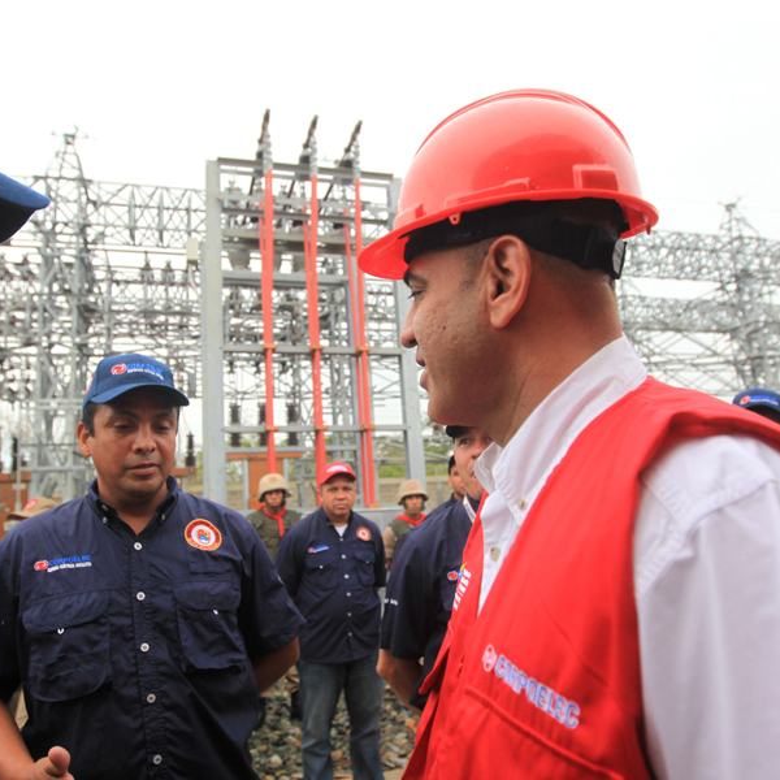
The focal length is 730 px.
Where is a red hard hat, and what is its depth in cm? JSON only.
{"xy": [511, 168], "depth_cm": 71.7}
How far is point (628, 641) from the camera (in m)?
0.525
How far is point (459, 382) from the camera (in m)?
0.747
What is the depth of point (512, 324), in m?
0.711
